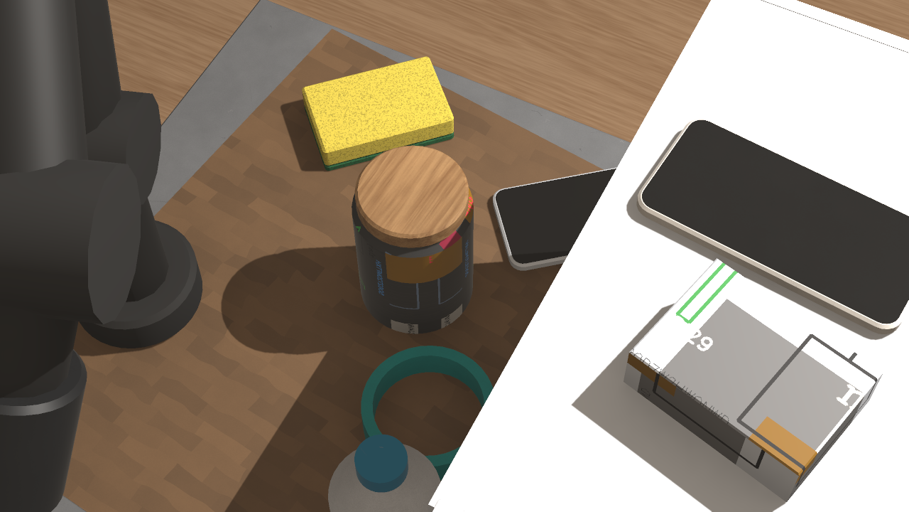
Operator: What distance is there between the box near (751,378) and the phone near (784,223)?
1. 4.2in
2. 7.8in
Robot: 1
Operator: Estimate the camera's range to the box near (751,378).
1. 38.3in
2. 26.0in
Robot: 2
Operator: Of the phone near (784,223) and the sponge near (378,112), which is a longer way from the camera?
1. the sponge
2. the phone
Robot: 1
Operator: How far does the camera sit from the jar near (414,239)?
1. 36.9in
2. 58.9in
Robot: 1
